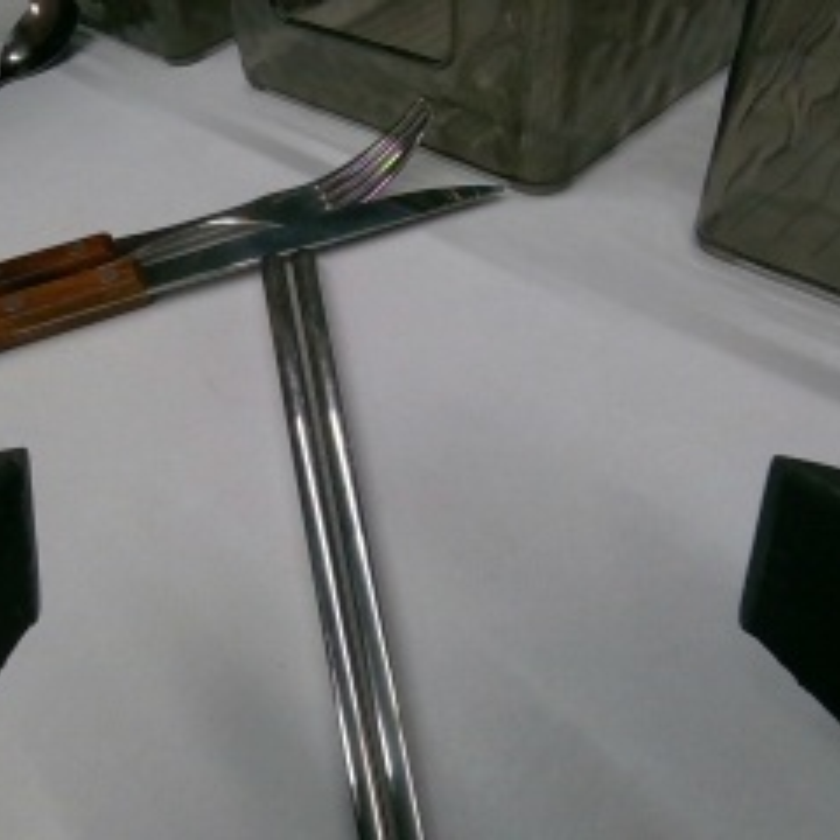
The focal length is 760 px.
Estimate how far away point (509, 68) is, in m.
0.205
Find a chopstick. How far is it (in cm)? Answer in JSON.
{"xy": [365, 698], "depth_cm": 13.2}
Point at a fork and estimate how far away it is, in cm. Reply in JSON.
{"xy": [355, 183], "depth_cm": 23.5}
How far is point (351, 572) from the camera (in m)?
0.149
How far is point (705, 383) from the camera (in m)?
0.168
